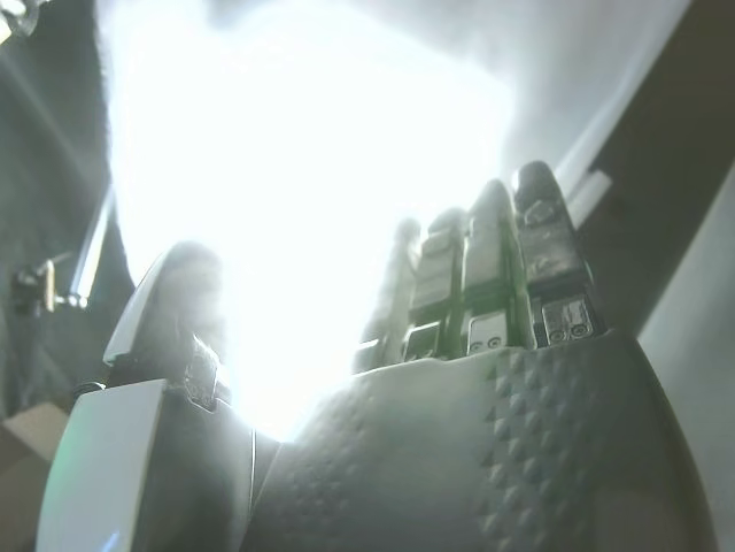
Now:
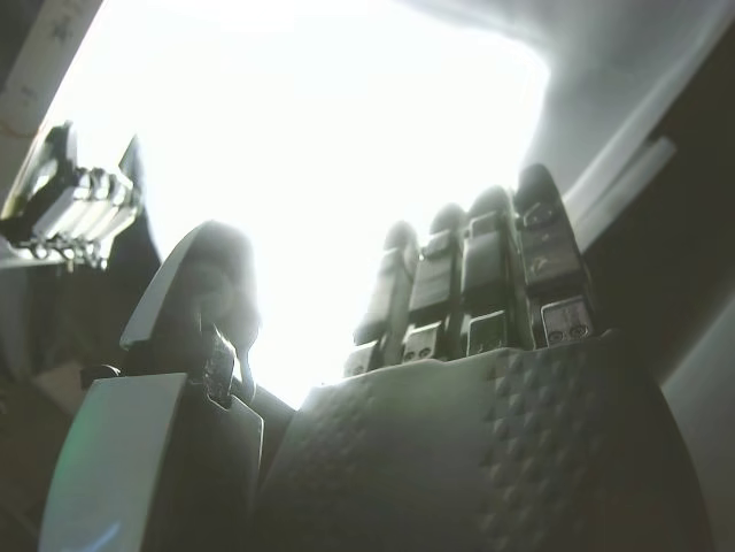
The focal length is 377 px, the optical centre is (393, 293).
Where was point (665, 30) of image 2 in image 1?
[595, 77]
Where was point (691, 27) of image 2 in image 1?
[617, 73]
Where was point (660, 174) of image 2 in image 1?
[601, 202]
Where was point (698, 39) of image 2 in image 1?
[623, 84]
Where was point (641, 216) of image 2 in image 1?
[587, 240]
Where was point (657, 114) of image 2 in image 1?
[593, 150]
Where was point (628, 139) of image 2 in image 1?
[570, 172]
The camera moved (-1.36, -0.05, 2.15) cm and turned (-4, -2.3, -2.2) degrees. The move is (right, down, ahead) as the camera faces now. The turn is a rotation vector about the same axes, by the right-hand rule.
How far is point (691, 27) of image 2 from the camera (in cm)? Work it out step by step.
Match in image 1: (617, 73)
Lens distortion: too large to triangulate
Estimated depth ≈ 27.3 cm
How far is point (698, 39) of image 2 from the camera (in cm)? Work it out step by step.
Match in image 1: (623, 84)
Lens distortion: too large to triangulate
Estimated depth ≈ 27.2 cm
